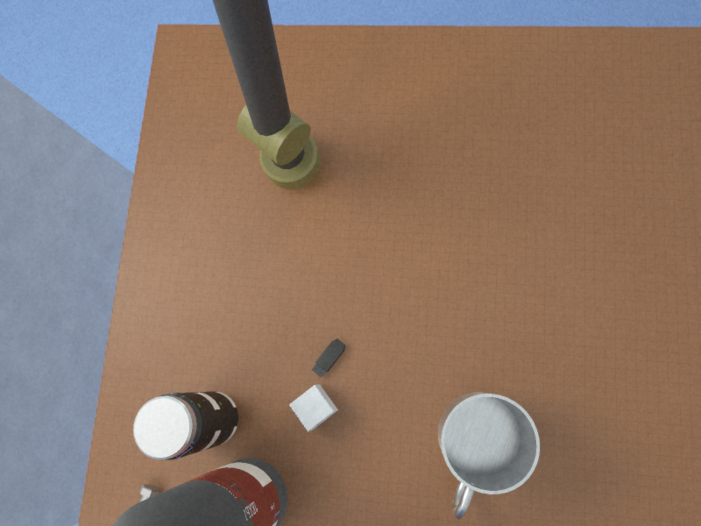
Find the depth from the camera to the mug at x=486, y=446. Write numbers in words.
Twenty-five inches.
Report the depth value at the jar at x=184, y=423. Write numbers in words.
Twenty-one inches.
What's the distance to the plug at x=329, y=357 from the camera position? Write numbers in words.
Twenty-six inches.
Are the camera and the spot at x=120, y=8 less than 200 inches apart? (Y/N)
Y.
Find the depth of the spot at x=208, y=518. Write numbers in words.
Seventeen inches.
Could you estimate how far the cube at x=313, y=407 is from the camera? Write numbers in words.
Twenty-five inches.
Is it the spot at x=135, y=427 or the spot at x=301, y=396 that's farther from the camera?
The spot at x=301, y=396.
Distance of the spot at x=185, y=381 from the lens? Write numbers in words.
Twenty-seven inches.
